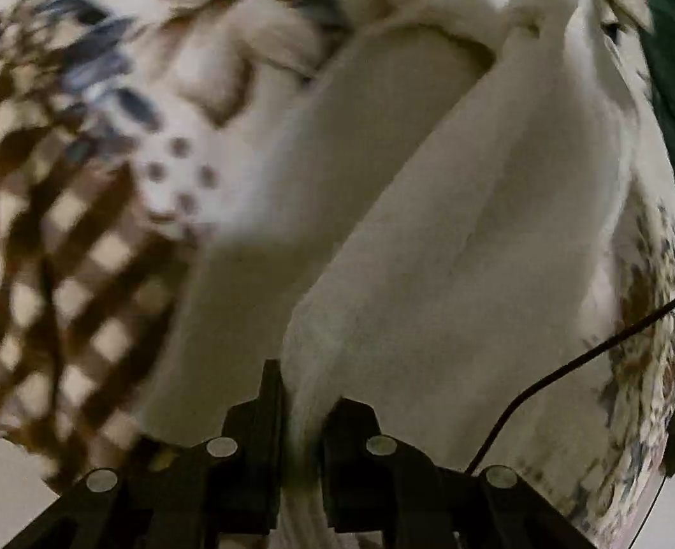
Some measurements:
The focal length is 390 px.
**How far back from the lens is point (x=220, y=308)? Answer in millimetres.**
175 mm.

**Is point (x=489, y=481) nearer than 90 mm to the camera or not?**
Yes.

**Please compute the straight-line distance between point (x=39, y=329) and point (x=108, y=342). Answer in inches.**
1.4 in.

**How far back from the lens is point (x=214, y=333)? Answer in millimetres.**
174 mm.

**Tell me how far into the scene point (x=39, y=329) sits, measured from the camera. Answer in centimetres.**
13.9 cm.

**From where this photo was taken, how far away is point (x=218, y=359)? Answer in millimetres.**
174 mm.

